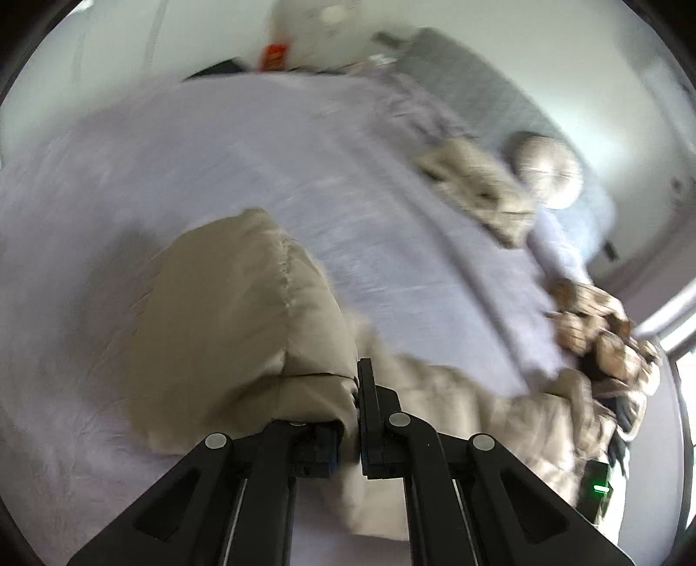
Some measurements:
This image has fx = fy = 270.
**Question:** Depth to the spot at <312, 285>, please. Answer in mm. Return JSON.
**Answer:** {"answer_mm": 113}

**Question:** Could you estimate how far the spot at <550, 344> is from the camera, in mm? Return JSON.
**Answer:** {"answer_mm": 408}

**Question:** For this image, determine the depth of the spot at <162, 448>. Answer in mm. Return JSON.
**Answer:** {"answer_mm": 96}

